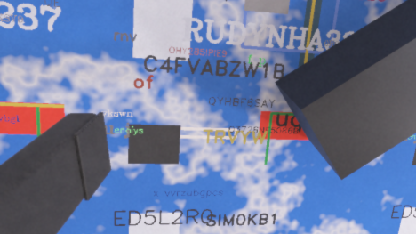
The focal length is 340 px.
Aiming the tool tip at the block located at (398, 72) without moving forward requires 0.05 m right and 0.01 m up.
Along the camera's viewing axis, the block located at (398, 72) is 0.14 m out.
